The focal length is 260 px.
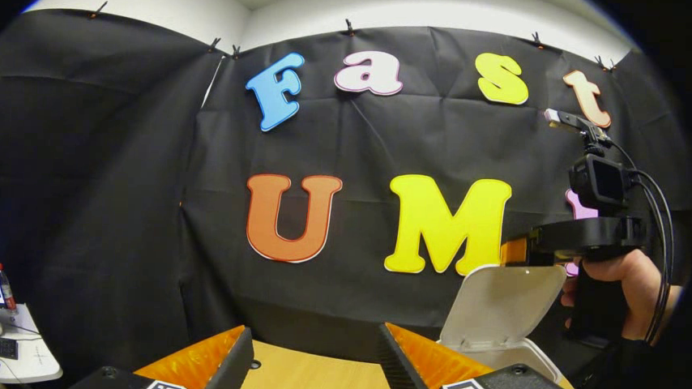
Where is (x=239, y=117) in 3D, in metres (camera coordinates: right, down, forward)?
(-0.397, -0.347, 0.895)

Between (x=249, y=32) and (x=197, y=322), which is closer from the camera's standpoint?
(x=197, y=322)

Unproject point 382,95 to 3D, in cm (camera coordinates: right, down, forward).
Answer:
(12.9, -38.8, 82.8)

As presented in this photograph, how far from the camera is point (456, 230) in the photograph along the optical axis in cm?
66.7

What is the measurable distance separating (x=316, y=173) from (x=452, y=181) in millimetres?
408

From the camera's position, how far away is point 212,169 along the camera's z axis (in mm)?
790

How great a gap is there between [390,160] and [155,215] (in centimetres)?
74.9

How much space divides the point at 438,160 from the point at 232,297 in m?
0.822

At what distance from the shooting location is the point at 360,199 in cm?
74.4

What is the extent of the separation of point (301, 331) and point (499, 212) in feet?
2.343

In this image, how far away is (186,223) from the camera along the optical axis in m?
0.749

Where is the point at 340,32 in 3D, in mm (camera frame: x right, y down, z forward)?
(-1, -830, 947)

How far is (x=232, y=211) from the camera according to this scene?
77.7 cm

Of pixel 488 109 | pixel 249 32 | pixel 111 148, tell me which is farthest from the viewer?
pixel 249 32

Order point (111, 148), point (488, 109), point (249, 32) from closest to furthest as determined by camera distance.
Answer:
point (111, 148) → point (488, 109) → point (249, 32)

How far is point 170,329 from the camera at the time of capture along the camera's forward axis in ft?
1.970

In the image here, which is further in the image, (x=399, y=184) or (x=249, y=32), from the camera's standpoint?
(x=249, y=32)

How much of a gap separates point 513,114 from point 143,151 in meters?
1.202

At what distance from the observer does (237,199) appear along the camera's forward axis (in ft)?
2.602

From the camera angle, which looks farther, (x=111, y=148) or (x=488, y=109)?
(x=488, y=109)

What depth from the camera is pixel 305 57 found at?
0.936 meters

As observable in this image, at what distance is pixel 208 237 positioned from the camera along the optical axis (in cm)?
74.1

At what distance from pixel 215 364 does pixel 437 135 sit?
2.653ft
